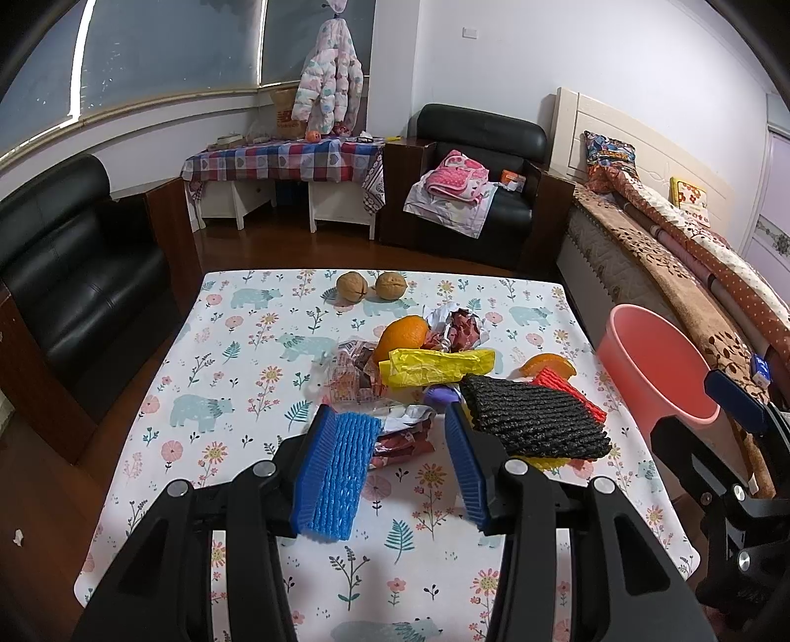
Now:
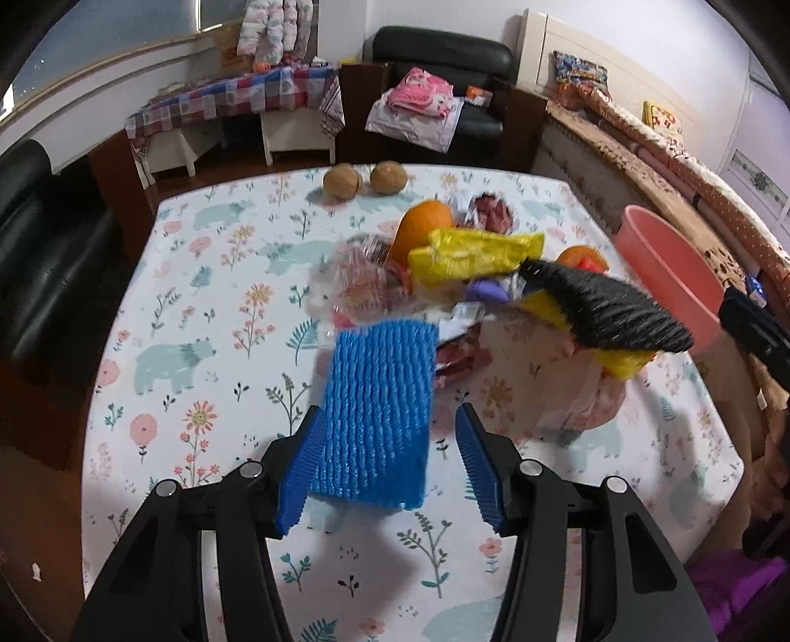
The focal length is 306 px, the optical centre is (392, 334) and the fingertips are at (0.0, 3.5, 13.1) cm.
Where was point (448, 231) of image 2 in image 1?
[406, 350]
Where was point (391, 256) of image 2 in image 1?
[372, 360]
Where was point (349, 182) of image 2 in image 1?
[356, 289]
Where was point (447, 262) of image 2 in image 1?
[402, 374]
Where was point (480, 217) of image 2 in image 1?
[450, 332]
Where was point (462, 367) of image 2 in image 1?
[403, 452]
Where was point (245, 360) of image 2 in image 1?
[254, 420]
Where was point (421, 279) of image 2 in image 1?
[387, 383]
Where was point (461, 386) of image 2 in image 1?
[403, 466]
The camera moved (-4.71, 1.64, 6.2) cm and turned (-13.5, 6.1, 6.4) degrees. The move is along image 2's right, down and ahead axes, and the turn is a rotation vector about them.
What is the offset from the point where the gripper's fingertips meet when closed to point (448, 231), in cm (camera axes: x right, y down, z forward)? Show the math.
Match in image 1: (406, 350)
Lens distortion: small
With the camera's turn undone = (406, 350) rotated by (13.5, -6.1, -6.4) degrees = (371, 277)
Parallax in x = 371 - 448 = -77 px
Pixels from centre = 371 - 392 = -21 px
Depth = (focal length × move right - pixels from centre × move ahead) / parallax = (306 × (-4.71) - (-21) × 6.2) / (-77) = (-1441.26 - (-130.2)) / (-77) = -1311.06 / (-77) = 17.0 cm
Right of the camera ≈ 3.3 cm
Down from the camera ≈ -6.1 cm
From the fingertips = (right, down, depth) - fingertips = (3.3, -6.1, 17.0) - (0.0, 3.5, 13.1) = (3.3, -9.6, 3.9) cm
If I closed now, would that point be between the fingertips? no
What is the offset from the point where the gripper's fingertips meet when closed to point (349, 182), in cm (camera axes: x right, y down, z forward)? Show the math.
Match in image 1: (356, 289)
Lens distortion: too large to triangulate
Depth by eye ≈ 25.2 cm
Right of the camera ≈ -3.9 cm
Down from the camera ≈ -13.8 cm
From the fingertips = (right, down, depth) - fingertips = (-3.9, -13.8, 25.2) - (0.0, 3.5, 13.1) = (-3.9, -17.3, 12.1) cm
If I closed now, would that point be between the fingertips? no
